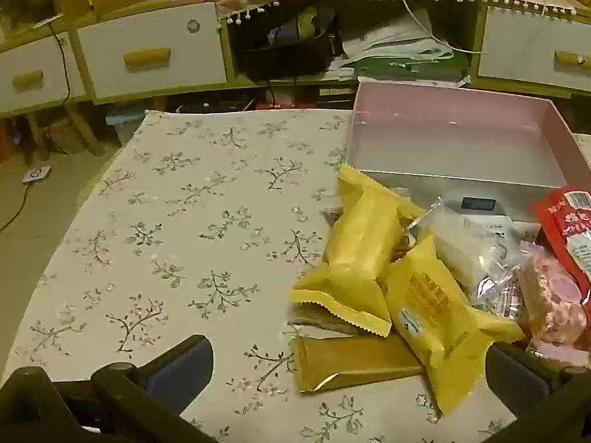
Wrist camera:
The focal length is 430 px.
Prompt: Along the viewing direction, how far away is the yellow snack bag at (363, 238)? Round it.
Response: 30 centimeters

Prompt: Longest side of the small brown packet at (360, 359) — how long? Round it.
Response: 8 centimeters

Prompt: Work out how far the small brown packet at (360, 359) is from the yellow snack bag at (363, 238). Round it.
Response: 8 centimeters

